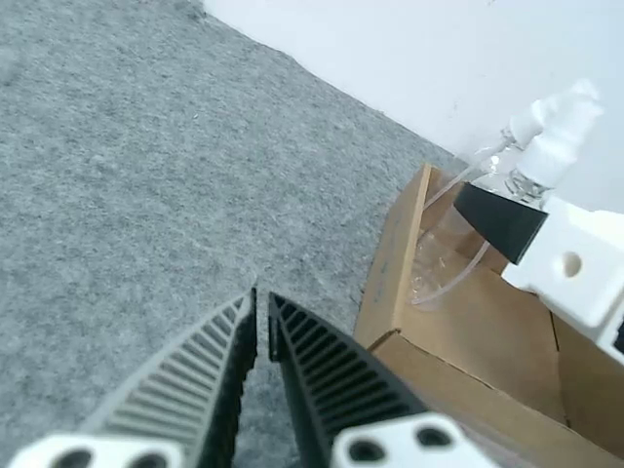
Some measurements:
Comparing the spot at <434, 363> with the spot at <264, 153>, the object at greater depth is the spot at <264, 153>.
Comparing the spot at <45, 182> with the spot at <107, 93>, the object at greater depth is the spot at <107, 93>.
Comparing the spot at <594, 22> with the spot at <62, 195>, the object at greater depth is the spot at <594, 22>.
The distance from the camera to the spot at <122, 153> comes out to twenty-four centimetres.
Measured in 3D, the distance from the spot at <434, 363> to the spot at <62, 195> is nineteen centimetres.
